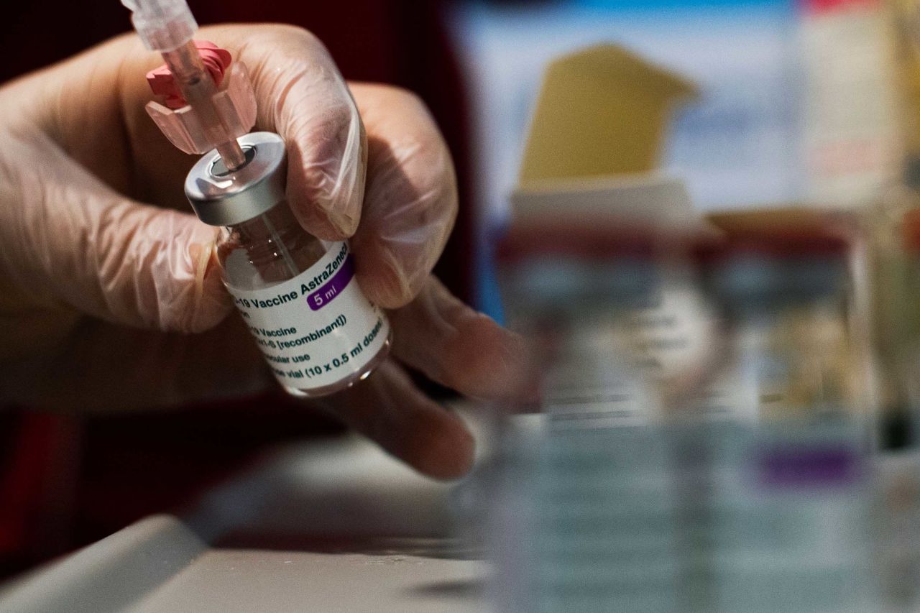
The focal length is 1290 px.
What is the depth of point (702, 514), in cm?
19.8
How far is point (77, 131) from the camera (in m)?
0.30
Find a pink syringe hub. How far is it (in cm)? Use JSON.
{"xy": [223, 104], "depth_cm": 23.2}
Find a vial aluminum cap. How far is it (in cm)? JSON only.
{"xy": [239, 183], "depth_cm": 22.8}
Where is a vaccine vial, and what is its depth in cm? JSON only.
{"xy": [286, 275], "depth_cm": 23.7}
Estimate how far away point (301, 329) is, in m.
0.24
